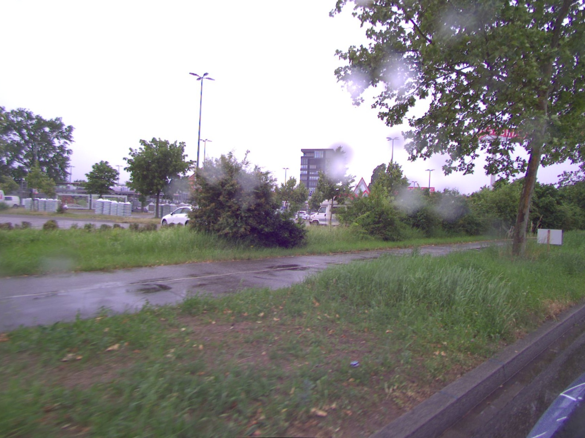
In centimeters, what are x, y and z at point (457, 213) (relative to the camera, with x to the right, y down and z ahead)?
(1038, -33, 2333)

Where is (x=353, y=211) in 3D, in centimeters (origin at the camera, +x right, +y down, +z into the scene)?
(328, -40, 1984)

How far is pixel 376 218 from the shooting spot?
18.2 m

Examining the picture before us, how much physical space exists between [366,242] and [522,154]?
6640 millimetres

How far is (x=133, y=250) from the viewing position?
33.5ft

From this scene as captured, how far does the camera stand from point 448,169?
1401cm

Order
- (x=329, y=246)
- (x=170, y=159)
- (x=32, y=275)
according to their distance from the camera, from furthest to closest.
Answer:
(x=170, y=159) → (x=329, y=246) → (x=32, y=275)

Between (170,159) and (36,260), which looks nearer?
(36,260)

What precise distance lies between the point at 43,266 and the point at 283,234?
766cm

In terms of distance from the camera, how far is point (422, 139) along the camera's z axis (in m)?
11.3

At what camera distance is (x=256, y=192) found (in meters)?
13.3

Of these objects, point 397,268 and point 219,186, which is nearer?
point 397,268

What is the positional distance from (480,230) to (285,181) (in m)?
25.7

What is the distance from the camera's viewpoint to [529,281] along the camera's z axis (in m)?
6.38

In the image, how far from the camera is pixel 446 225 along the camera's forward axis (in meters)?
23.4

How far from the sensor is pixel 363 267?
6170 millimetres

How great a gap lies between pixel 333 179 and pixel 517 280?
2122 cm

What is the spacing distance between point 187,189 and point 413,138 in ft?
27.8

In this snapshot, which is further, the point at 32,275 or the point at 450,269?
the point at 32,275

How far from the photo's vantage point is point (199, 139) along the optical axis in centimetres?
3158

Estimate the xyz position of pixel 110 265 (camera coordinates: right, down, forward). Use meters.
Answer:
(-4.38, 1.07, 8.58)

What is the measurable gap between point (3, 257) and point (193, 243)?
199 inches

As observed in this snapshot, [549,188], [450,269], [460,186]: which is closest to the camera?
[450,269]
